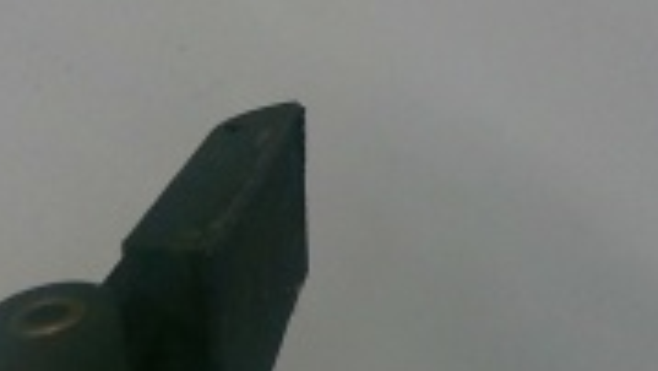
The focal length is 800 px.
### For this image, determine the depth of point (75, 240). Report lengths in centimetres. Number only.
21

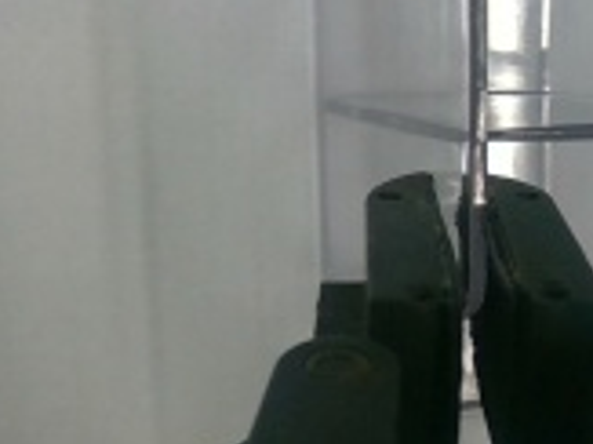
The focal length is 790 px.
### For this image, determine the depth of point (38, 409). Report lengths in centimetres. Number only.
19

